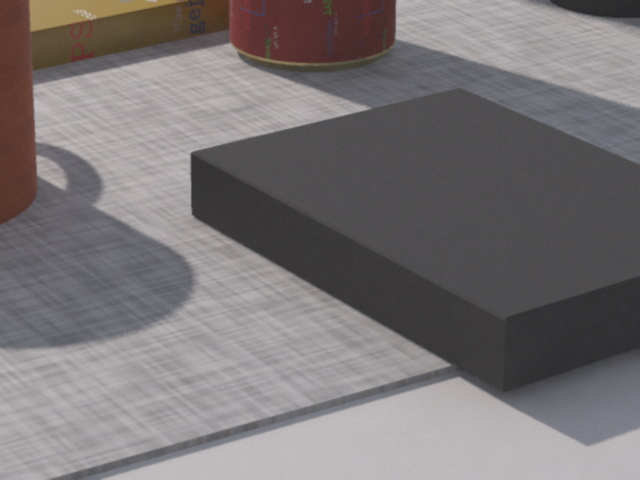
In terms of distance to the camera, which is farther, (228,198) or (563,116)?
(563,116)

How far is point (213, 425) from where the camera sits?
643mm

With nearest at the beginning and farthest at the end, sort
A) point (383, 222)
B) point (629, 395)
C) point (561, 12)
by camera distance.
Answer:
point (629, 395)
point (383, 222)
point (561, 12)

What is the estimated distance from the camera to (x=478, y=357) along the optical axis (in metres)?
0.67

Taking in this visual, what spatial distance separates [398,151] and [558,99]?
13.7 centimetres

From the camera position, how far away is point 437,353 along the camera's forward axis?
68.2 cm

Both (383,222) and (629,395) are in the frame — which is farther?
(383,222)

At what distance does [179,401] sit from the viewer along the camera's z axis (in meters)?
0.66

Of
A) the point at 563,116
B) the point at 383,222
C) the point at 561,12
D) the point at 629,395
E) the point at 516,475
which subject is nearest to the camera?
the point at 516,475

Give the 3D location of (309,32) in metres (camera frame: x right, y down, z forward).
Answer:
(-0.004, -0.080, 0.909)

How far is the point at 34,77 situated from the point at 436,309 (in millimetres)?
287

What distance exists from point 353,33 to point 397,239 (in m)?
0.22

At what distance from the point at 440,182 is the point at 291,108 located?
145 mm

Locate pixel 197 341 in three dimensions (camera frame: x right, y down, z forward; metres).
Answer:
(-0.036, 0.030, 0.692)

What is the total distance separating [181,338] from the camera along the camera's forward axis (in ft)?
2.28

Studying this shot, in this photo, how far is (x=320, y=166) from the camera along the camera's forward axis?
2.492ft

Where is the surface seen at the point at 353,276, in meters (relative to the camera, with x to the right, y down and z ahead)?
(0.010, 0.011, 0.710)

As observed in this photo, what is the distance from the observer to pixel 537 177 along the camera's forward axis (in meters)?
0.75

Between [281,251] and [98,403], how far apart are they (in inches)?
4.20

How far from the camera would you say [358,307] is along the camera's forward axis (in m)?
0.71

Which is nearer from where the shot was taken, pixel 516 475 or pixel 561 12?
pixel 516 475

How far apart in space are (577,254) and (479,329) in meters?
0.05

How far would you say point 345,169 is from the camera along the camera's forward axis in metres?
0.76
